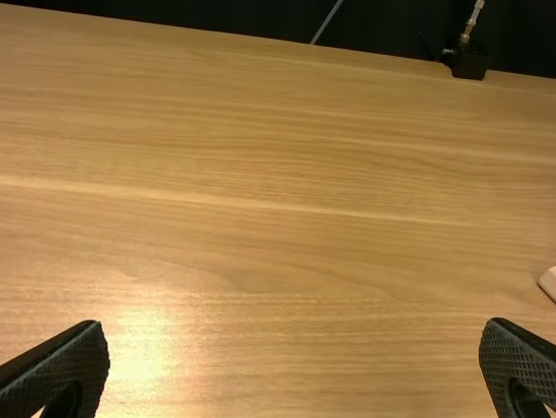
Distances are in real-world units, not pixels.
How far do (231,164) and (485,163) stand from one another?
0.256 meters

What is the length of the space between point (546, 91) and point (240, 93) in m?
0.448

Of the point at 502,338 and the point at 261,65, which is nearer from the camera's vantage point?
the point at 502,338

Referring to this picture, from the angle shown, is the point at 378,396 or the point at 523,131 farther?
the point at 523,131

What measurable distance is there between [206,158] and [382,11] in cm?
40.9

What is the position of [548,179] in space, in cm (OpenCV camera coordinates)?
(27.3, -3.0, 38.8)

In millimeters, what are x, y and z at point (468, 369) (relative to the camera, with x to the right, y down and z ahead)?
(112, 95, 228)

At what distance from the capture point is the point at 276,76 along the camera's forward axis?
483 millimetres

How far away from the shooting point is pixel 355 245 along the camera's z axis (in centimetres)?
29.2

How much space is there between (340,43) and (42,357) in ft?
2.052

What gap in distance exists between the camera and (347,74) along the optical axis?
51.4cm

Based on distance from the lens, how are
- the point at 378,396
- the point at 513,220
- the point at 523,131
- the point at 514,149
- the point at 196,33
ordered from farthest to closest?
the point at 196,33
the point at 523,131
the point at 514,149
the point at 513,220
the point at 378,396

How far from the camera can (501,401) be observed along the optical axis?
0.073 m

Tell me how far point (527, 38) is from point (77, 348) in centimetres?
80.1

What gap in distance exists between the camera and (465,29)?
55.9cm

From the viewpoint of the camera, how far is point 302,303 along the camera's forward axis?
0.250 meters

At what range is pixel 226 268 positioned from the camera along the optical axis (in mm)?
264

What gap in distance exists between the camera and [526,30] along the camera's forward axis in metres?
0.644

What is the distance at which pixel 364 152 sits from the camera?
1.256 feet

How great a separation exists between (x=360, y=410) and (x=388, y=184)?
0.202m

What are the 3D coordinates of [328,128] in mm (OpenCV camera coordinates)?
(52, -83, 409)

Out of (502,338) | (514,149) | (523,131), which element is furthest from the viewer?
(523,131)

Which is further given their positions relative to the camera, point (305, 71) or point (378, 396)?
point (305, 71)
